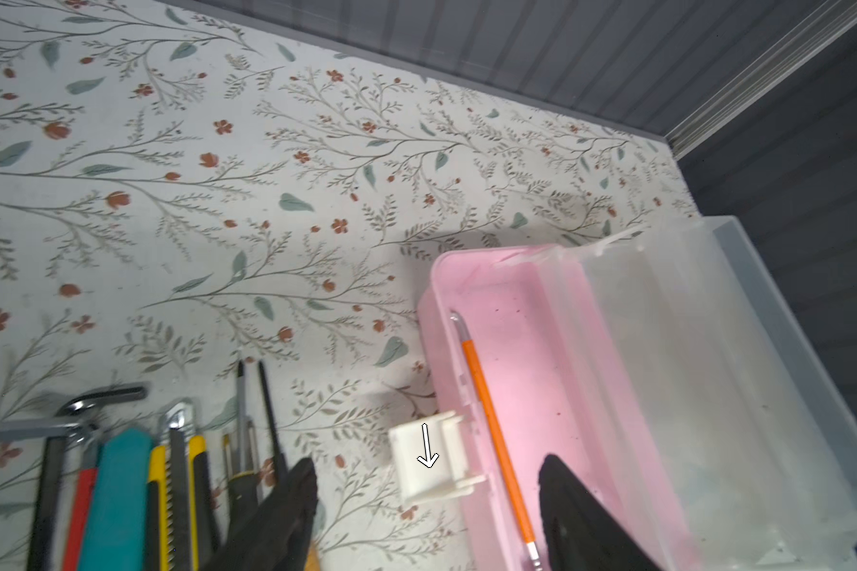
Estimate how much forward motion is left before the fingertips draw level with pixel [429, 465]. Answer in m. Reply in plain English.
Along the tool axis, pixel [429, 465] sits beyond the tool tip by 0.090 m.
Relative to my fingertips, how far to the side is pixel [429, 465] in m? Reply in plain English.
The lateral offset of pixel [429, 465] from the gripper fingertips is 0.004 m to the right.
